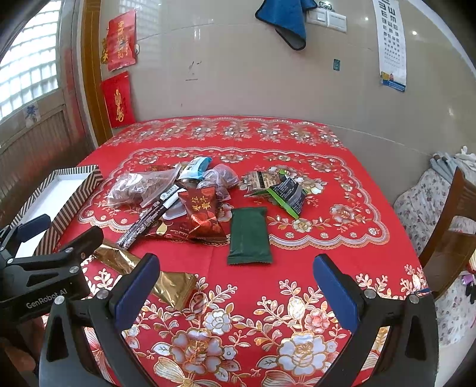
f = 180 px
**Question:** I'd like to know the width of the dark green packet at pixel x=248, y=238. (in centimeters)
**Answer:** Maybe 4.8 cm.

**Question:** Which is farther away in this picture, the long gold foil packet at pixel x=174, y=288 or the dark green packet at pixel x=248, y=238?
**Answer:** Looks like the dark green packet.

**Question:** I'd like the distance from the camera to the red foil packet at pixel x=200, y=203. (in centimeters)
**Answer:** Its depth is about 24.0 cm.

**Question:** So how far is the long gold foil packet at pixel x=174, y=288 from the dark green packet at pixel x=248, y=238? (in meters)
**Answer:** Just about 0.108 m.

